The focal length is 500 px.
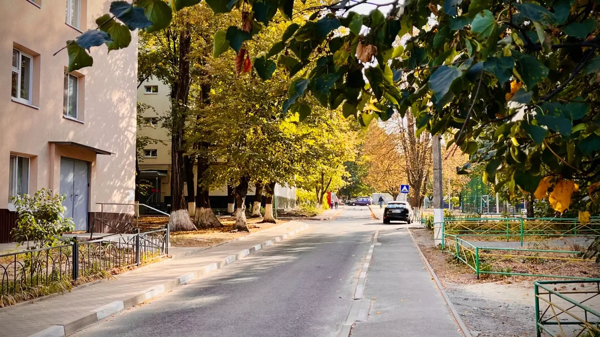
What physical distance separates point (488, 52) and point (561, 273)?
11281 millimetres

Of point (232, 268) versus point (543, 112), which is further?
point (232, 268)

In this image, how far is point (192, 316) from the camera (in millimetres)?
7867

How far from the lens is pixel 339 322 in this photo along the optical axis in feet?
24.5

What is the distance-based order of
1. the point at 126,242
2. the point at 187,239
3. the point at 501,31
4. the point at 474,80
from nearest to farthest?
the point at 474,80 < the point at 501,31 < the point at 126,242 < the point at 187,239

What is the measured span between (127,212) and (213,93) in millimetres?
8615

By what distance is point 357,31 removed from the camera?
108 inches

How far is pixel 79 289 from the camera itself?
9727mm

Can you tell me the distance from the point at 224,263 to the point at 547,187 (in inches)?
485

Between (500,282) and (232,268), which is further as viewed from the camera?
(232,268)

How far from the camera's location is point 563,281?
6070 mm

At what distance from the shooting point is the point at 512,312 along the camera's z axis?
7980 millimetres

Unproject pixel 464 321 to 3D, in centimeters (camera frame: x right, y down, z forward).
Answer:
(238, 221, 728)

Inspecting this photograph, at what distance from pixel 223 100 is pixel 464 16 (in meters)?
20.8

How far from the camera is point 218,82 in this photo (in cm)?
2419

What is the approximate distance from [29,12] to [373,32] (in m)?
14.4

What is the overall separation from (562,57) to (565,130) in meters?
2.14

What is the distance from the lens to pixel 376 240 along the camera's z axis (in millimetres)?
21422

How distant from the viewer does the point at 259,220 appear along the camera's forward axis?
35.2 metres

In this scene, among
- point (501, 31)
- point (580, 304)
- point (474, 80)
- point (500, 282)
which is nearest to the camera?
point (474, 80)

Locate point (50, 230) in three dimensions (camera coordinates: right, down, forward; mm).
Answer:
(-4930, 1233, 9953)

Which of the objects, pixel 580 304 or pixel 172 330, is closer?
pixel 580 304

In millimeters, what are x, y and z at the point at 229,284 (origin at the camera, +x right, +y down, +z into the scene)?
(-1529, 2513, 10906)
